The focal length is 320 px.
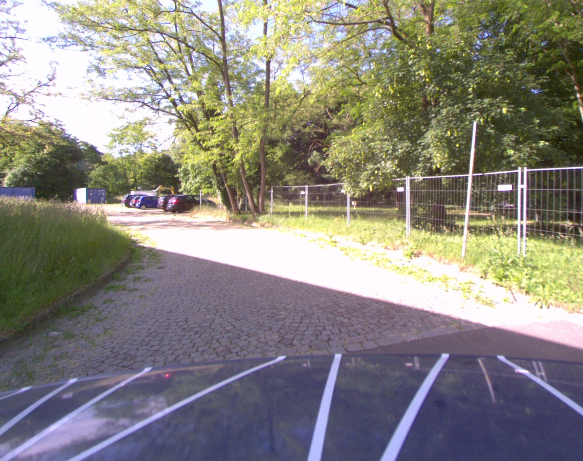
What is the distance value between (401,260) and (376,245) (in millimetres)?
1571

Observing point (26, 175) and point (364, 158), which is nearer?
point (364, 158)

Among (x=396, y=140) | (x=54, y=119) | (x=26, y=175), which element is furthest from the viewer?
(x=26, y=175)

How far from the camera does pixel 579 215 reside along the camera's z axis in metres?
9.49

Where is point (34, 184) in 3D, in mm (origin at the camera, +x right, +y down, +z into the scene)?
(-42703, -8358, 60925)

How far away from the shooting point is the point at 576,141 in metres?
17.1

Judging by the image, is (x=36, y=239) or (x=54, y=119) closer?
(x=36, y=239)

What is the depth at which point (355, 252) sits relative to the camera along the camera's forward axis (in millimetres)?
9434

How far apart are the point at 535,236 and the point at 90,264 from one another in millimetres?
13131

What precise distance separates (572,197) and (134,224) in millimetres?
20956

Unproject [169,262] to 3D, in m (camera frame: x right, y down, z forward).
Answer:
(-3.01, 0.77, 8.91)

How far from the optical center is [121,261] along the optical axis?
8575mm

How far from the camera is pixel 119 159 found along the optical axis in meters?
70.2

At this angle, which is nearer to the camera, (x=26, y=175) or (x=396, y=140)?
(x=396, y=140)

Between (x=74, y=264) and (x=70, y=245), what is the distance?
14.1 inches

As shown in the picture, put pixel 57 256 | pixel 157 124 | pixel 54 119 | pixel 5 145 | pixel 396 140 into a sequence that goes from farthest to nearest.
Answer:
pixel 54 119
pixel 5 145
pixel 157 124
pixel 396 140
pixel 57 256

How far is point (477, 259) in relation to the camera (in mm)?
6062

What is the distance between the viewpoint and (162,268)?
8364 mm

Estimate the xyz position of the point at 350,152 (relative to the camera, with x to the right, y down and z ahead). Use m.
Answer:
(2.05, -2.63, 10.25)

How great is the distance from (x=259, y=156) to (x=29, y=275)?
14.5m

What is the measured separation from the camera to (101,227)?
8374 millimetres

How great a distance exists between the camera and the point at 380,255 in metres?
8.46

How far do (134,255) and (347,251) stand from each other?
6.31 meters
